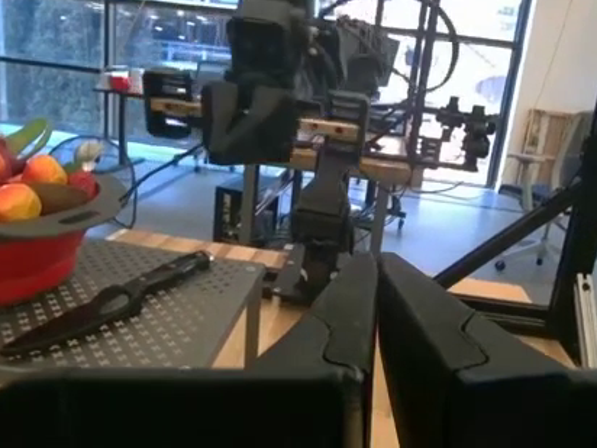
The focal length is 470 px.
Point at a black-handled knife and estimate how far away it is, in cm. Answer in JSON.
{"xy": [110, 306], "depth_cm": 34.6}
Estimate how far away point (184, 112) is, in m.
0.384
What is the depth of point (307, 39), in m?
0.373
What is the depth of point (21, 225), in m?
0.303
